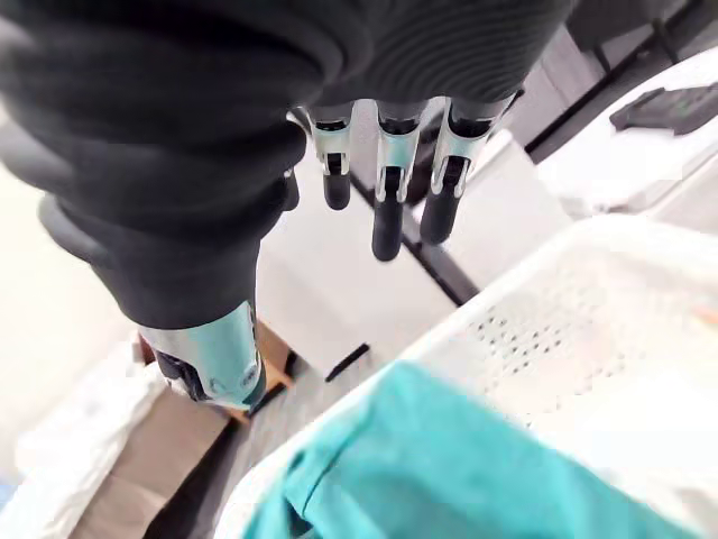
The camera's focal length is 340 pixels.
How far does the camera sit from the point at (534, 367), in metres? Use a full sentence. The point at (534, 367) appears at a camera distance of 0.315 metres.
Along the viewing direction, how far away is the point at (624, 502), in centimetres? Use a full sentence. The point at (624, 502) has a depth from the camera of 19.6 centimetres.
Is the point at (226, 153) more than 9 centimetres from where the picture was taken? Nope.
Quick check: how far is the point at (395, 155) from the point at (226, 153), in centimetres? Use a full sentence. From the point at (395, 155) to the point at (226, 153) it is 11.4 centimetres.
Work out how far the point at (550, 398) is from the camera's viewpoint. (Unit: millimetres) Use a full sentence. The camera sees the point at (550, 398) at a depth of 318 millimetres.
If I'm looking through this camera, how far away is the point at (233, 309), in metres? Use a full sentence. The point at (233, 309) sits 0.093 metres from the camera.
